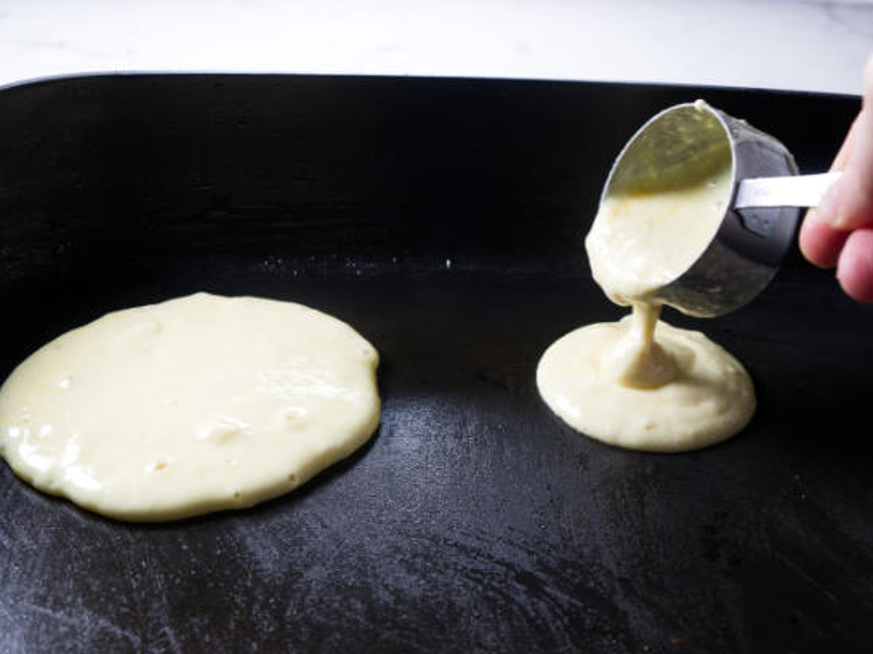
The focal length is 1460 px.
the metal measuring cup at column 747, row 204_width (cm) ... 5.7
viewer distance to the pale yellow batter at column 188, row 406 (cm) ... 43.9
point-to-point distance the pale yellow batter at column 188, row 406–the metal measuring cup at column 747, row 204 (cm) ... 17.5
